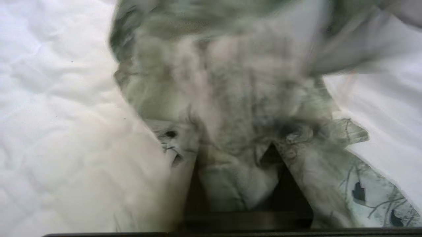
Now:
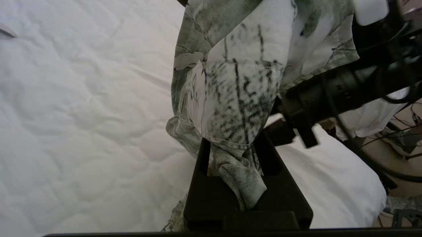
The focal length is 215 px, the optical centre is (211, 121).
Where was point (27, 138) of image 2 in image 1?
out of view
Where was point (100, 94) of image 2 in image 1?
[49, 40]
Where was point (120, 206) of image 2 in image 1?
[96, 191]
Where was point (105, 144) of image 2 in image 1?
[64, 108]
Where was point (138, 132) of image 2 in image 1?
[109, 83]
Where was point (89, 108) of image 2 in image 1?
[37, 61]
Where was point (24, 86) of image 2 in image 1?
out of view
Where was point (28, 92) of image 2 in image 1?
out of view
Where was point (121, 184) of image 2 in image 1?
[94, 160]
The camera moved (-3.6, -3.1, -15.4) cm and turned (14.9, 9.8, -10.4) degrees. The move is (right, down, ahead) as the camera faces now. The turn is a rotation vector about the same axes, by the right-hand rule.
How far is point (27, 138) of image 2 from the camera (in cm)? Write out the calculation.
In image 1: out of view, so can't triangulate
Depth: about 35.9 cm
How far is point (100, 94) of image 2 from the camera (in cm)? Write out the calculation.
In image 1: (49, 40)
Lens distortion: small
With the camera's turn undone = (49, 40) rotated by (-14.9, -9.8, 10.4) degrees = (15, 60)
Shift in x = 15 - 100 = -85 px
Pixels from centre = 15 - 211 = -196 px
Depth = (focal length * move right - pixels from centre * move ahead) / shift = (215 * (-3.6) - (-196) * (-15.4)) / (-85) = (-774 - 3018.4) / (-85) = -3792.4 / (-85) = 44.6 cm
